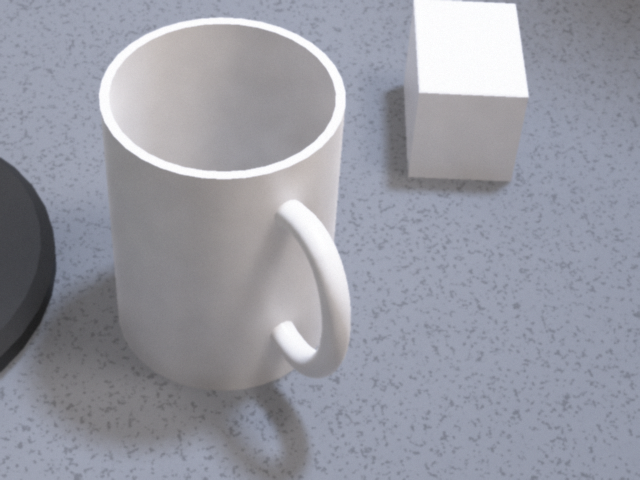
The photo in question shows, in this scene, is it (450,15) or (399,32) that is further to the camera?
(399,32)

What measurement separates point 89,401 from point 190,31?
5.59 inches

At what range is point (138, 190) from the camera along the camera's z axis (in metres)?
0.46

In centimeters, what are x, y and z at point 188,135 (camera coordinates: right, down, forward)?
(-5.1, -4.0, 53.2)

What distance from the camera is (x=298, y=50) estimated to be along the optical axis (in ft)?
1.62

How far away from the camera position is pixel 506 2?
0.70 metres

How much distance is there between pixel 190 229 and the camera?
0.46 m

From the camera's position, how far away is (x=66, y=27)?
2.191 ft

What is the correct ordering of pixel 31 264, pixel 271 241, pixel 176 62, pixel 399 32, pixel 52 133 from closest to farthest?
pixel 271 241
pixel 176 62
pixel 31 264
pixel 52 133
pixel 399 32

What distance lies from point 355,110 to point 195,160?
11.8cm

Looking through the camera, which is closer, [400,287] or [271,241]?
[271,241]

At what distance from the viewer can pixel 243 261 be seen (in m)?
0.47

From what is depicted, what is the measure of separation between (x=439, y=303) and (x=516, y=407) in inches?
2.26

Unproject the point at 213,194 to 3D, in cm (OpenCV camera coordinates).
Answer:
(-3.4, -1.5, 44.7)

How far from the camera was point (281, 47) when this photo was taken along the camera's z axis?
1.633 feet

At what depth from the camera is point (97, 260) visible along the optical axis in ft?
1.85

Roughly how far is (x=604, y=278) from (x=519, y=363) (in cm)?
6.1
